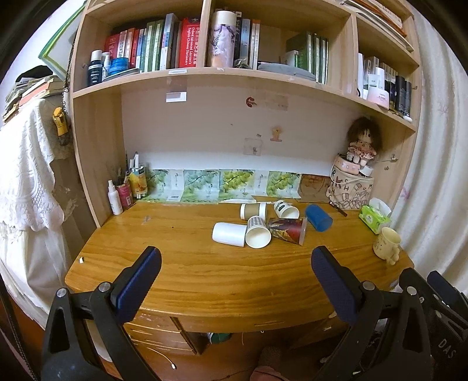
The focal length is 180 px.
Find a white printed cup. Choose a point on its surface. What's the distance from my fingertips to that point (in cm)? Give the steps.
Where the fingertips would meet: pixel (234, 243), depth: about 13.1 cm
White printed cup: pixel (286, 209), depth: about 57.4 cm
Forward = object depth - fingertip depth = 57.4 - 13.1 = 44.3 cm
Right of the fingertips: about 17.1 cm
Down from the fingertips: about 0.8 cm
Distance = sqrt(forward^2 + right^2 + down^2) = sqrt(44.3^2 + 17.1^2 + 0.8^2) = 47.5 cm
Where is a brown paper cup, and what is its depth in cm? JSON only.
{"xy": [253, 211], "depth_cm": 57.5}
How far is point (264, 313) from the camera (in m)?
0.32
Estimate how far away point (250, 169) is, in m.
0.75
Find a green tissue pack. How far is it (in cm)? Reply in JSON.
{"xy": [374, 215], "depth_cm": 55.3}
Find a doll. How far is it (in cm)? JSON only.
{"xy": [363, 144], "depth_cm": 61.2}
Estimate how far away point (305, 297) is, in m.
0.35
